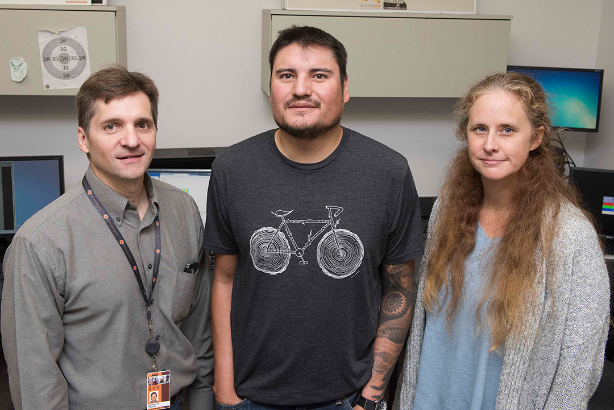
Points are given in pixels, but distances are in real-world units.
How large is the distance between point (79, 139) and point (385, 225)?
779mm

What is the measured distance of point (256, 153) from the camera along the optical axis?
4.30ft

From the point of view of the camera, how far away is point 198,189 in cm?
212

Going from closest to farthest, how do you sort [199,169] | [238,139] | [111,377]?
[111,377], [199,169], [238,139]

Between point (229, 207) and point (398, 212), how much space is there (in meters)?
0.42

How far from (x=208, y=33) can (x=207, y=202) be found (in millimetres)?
1681

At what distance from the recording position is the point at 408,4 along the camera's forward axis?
260 centimetres

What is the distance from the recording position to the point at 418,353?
1.42m

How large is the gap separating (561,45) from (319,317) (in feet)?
8.54

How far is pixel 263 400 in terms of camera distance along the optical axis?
1.27 metres

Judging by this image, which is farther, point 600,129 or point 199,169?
point 600,129

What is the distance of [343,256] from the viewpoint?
4.06ft

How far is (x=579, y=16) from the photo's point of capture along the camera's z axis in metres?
2.99

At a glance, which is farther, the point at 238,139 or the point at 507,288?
the point at 238,139

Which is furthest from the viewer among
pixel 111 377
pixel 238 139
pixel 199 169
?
pixel 238 139

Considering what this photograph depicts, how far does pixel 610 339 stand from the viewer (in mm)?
2139

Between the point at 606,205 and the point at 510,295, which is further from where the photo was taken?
the point at 606,205

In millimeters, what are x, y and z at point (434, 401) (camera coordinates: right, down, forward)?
(346, 534, 1397)

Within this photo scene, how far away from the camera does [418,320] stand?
4.62 feet

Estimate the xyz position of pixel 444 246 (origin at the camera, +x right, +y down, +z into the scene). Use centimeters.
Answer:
(37, 11, 137)

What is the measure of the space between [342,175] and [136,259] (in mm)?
539

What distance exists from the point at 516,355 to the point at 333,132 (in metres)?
0.70

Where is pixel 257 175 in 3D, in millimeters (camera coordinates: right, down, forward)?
(-122, -74, 1277)
